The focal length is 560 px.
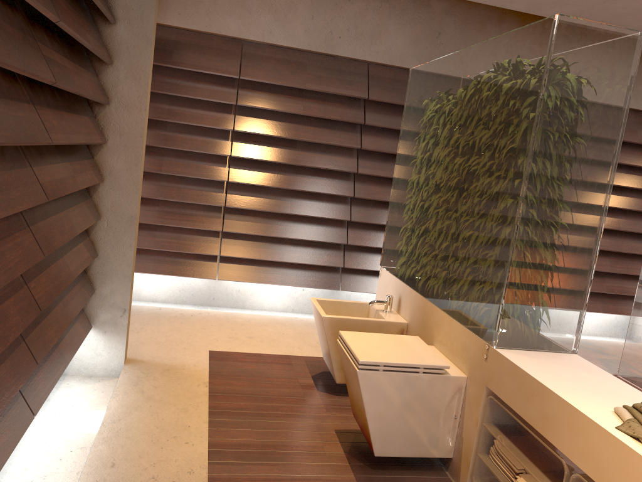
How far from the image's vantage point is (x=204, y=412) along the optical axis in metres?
2.56

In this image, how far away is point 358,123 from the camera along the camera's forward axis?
4.28 meters

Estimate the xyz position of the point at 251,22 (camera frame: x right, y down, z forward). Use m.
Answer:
(-0.51, -1.60, 4.07)

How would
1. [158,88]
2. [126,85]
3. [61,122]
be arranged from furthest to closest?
1. [158,88]
2. [126,85]
3. [61,122]

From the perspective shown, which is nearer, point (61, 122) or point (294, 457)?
point (61, 122)

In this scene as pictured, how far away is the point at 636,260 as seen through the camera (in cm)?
504

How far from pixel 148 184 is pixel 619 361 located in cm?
380

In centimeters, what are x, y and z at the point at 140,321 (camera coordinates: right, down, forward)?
(-120, 53, 368)

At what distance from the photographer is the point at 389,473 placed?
225 centimetres

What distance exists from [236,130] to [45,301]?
2.42m

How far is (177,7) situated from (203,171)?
1164 millimetres

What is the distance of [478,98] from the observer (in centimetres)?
240

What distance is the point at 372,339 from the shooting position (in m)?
2.41

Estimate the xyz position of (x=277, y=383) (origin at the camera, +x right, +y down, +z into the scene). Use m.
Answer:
(-0.23, 0.76, 2.97)

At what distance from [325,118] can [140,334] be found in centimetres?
206

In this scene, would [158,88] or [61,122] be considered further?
[158,88]

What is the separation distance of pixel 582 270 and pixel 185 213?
9.57 ft

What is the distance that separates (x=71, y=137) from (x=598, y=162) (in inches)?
76.5

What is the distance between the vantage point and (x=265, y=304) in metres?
4.55

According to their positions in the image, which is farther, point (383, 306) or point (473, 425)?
point (383, 306)

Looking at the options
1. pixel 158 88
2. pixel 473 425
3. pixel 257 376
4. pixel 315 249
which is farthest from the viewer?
pixel 315 249

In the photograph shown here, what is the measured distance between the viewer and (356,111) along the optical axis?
4295 millimetres

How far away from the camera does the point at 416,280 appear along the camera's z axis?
2.86m
